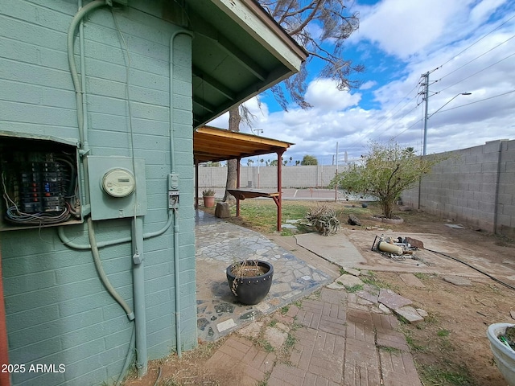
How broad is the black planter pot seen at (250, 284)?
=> 42 centimeters
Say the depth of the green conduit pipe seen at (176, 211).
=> 185 centimeters
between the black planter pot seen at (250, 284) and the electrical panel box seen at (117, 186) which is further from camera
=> the black planter pot
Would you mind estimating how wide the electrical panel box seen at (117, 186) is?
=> 36 centimeters
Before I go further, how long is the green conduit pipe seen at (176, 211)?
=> 232 centimeters
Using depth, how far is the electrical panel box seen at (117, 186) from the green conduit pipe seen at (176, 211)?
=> 42 centimeters
